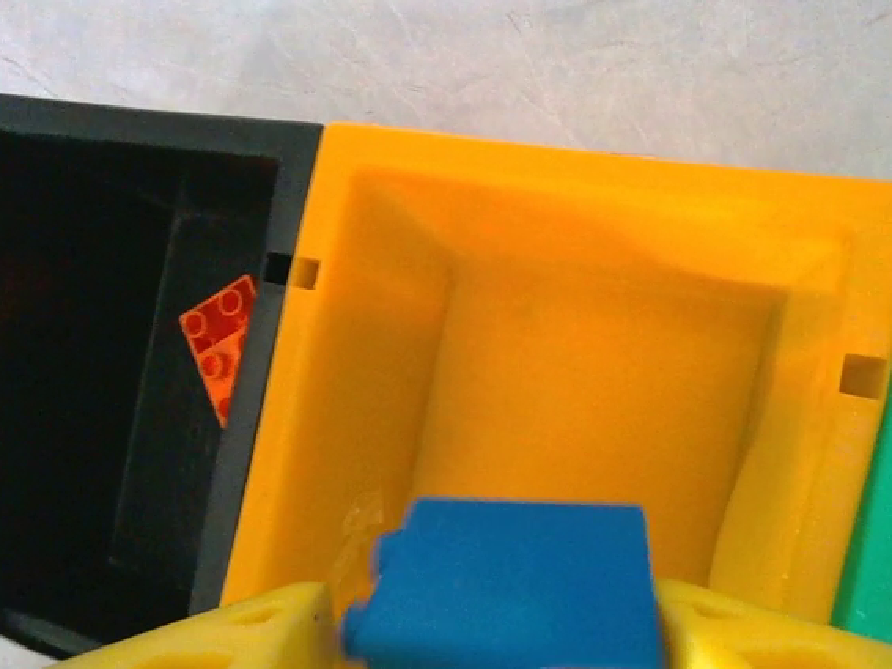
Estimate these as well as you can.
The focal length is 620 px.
Give the two-axis move, ignoring depth, that centers the gripper on the blue brick seen at x=508, y=606. A rough figure will do.

Shift 0 cm right and 1 cm up.

The yellow bin seen at x=606, y=177 is the target. How far do I shift sideways and vertically to align? A rough figure will do.

The move is 2 cm right and 5 cm up.

Side offset from my fingertips to the black bin seen at x=71, y=471? A rough figure will do.

For the black bin seen at x=71, y=471: 14 cm left.

How far ahead of the fingertips is the black bin seen at x=71, y=471, measured along the gripper's pointing direction? A rough figure will do.

11 cm from the fingertips.

remaining end effector advance to the orange brick seen at x=216, y=340? A rough figure will do.

Around 13 cm to go.

Which way should the end effector shift to line up with the orange brick seen at x=216, y=340, left or right?

Confirmed: left.

